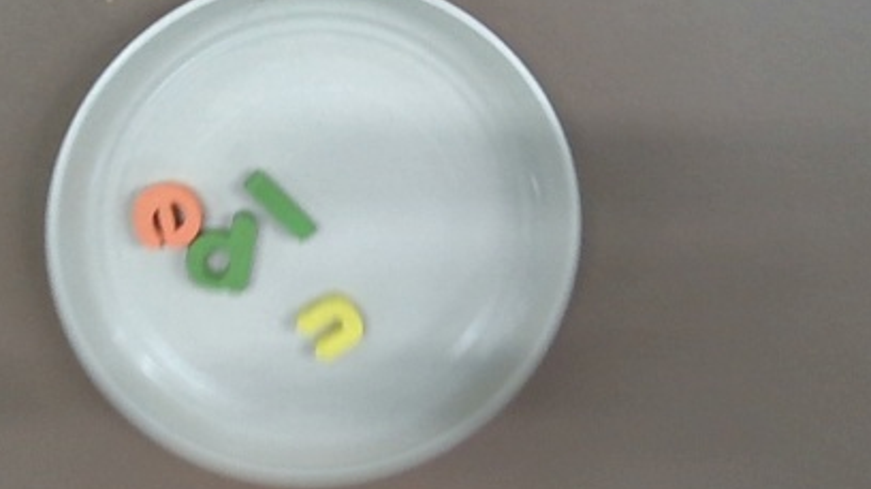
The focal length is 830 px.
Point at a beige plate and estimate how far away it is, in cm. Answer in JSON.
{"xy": [496, 338], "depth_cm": 34.7}
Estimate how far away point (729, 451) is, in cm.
40.1
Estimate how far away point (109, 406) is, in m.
0.347
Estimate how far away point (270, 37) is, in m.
0.295
